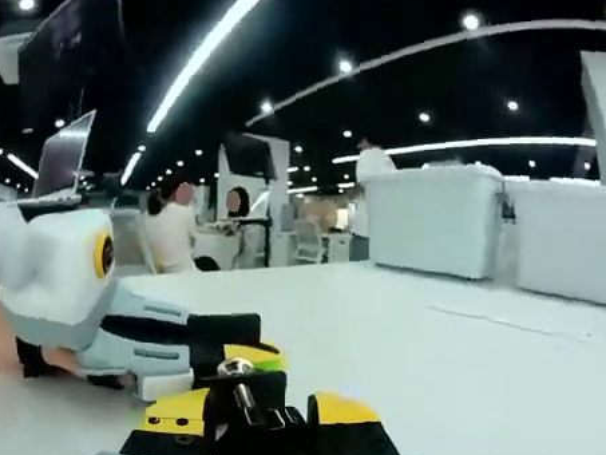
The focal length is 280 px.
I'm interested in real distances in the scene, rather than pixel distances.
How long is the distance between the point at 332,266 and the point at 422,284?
0.285 m

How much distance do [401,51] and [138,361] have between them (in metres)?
3.199

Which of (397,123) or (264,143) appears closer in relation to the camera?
(264,143)

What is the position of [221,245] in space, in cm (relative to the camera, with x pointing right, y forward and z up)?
(-63.1, 212.5, -13.6)

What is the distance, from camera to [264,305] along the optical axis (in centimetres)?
37.9

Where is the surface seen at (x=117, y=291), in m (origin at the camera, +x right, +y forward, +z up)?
(-0.130, 0.163, -0.042)

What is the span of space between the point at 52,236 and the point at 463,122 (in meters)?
5.062

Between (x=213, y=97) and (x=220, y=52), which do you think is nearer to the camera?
(x=220, y=52)

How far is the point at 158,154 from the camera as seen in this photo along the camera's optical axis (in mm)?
4754

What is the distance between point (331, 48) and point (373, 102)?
4.450ft

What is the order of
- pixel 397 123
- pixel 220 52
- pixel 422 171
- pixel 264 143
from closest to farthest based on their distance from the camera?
pixel 422 171 → pixel 264 143 → pixel 220 52 → pixel 397 123

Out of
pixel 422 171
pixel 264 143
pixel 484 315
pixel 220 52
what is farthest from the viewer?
pixel 220 52

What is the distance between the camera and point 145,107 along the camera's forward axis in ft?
11.091

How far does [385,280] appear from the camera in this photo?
61.3 cm

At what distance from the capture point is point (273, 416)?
8.7cm

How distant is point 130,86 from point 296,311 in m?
3.793

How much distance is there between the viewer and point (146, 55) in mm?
2334

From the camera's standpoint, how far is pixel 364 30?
239.1cm

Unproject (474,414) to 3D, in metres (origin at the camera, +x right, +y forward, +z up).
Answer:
(0.119, 0.130, -0.116)

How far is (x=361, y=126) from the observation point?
4.677m

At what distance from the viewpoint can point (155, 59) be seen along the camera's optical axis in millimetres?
2447

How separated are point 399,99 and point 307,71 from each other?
1.430 meters

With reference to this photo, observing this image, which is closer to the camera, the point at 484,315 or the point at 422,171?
the point at 484,315
